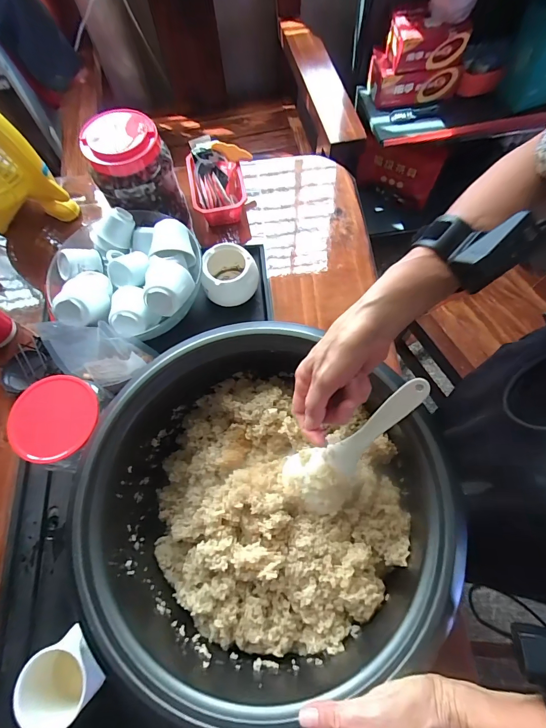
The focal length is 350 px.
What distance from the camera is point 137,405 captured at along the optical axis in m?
0.401

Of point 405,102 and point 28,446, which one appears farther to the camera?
point 405,102

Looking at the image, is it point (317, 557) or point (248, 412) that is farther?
point (248, 412)

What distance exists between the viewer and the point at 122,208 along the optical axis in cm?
54.1

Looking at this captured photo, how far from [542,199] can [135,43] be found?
3.702ft

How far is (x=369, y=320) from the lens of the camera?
0.298 meters

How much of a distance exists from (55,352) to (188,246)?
242 millimetres

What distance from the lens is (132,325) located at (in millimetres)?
493

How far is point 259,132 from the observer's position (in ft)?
3.244

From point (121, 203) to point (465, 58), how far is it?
3.136ft

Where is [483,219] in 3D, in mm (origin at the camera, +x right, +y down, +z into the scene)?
(180, -124, 302)

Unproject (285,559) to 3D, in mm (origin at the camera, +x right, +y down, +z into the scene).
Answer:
(14, 208, 375)

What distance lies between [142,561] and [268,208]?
66.5 cm

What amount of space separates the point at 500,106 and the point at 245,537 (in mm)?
1208

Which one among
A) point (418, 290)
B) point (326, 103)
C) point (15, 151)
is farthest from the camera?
point (326, 103)

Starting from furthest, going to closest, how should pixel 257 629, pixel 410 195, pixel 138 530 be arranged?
1. pixel 410 195
2. pixel 138 530
3. pixel 257 629

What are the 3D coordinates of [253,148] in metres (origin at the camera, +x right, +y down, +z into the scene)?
(-0.055, -0.596, 0.980)

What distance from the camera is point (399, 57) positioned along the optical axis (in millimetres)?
864

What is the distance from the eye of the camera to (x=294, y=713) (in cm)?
28.9

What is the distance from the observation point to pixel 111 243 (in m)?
0.536

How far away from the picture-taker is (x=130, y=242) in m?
0.554

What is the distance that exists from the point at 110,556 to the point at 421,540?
0.324m
